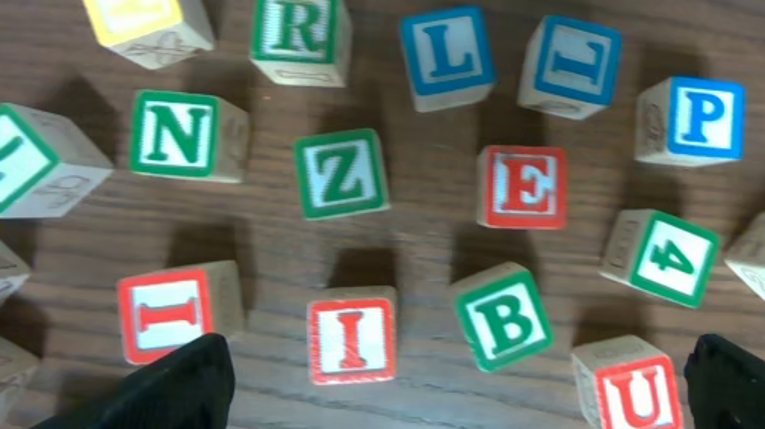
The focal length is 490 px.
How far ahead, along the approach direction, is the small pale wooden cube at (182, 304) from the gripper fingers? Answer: 65mm forward.
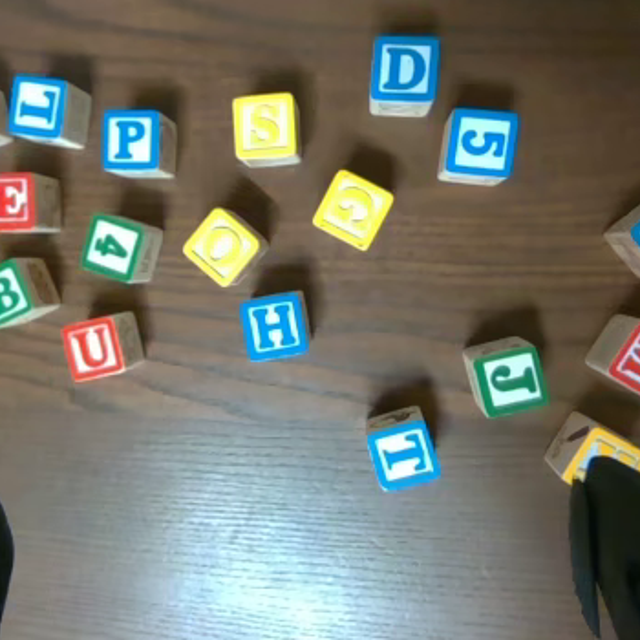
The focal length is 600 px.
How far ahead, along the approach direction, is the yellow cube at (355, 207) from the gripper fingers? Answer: 209mm forward.
